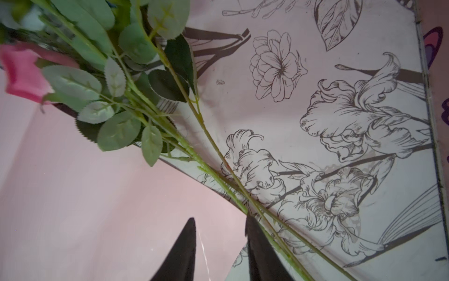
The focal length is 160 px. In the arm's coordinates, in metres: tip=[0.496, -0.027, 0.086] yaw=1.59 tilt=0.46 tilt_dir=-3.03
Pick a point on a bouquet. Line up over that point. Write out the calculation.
Bouquet: at (75, 49)
Going straight down, the gripper lands at: (221, 188)
Offset right in the image ≈ -0.122 m
Offset up in the image ≈ 0.119 m
Image right, in the arm's axes = (cos(yaw), sin(yaw)) = (cos(1.59), sin(1.59)) = (-0.019, 1.000)
Image up, in the arm's axes = (-sin(yaw), cos(yaw)) = (-1.000, -0.019)
Move = offset right × image right + offset up × image up = -0.122 × (-0.019, 1.000) + 0.119 × (-1.000, -0.019) = (-0.117, -0.124) m
Target = tip + move = (0.496, -0.027) + (-0.117, -0.124) = (0.379, -0.151) m
Length of the move = √((-0.117)² + (-0.124)²) = 0.170 m
Lined up already (within 0.02 m)? 0.170 ≥ 0.02, so no
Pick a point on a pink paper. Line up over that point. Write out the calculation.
Pink paper: at (95, 213)
Going straight down, the gripper lands at: (221, 188)
Offset right in the image ≈ -0.139 m
Offset up in the image ≈ -0.028 m
Image right, in the arm's axes = (cos(yaw), sin(yaw)) = (cos(1.59), sin(1.59)) = (-0.019, 1.000)
Image up, in the arm's axes = (-sin(yaw), cos(yaw)) = (-1.000, -0.019)
Move = offset right × image right + offset up × image up = -0.139 × (-0.019, 1.000) + (-0.028) × (-1.000, -0.019) = (0.031, -0.138) m
Target = tip + move = (0.496, -0.027) + (0.031, -0.138) = (0.527, -0.165) m
Length of the move = √(0.031² + (-0.138)²) = 0.141 m
Lined up already (within 0.02 m)? 0.141 ≥ 0.02, so no
